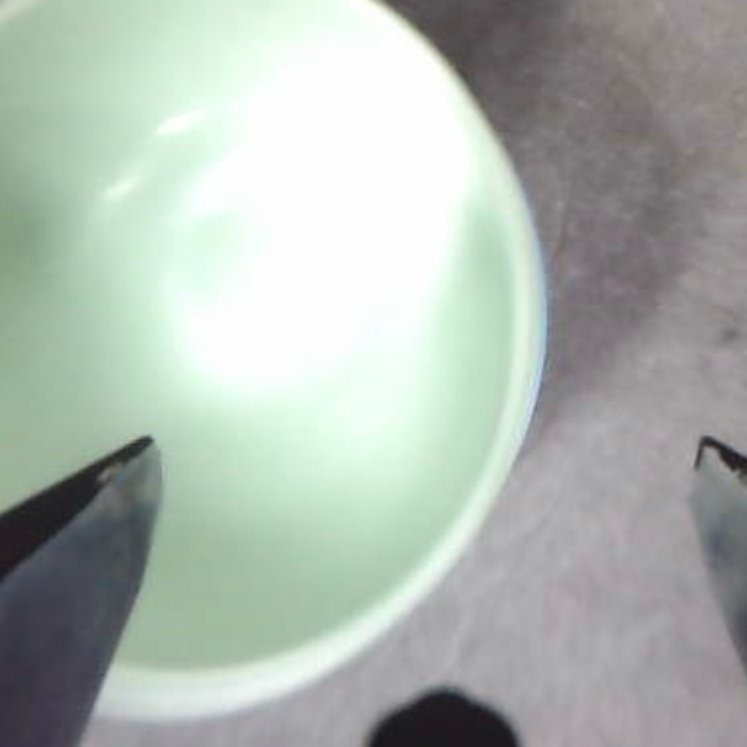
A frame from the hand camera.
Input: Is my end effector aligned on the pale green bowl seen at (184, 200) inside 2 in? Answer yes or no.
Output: no
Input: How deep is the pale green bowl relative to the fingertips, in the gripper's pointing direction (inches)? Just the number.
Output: 4.6
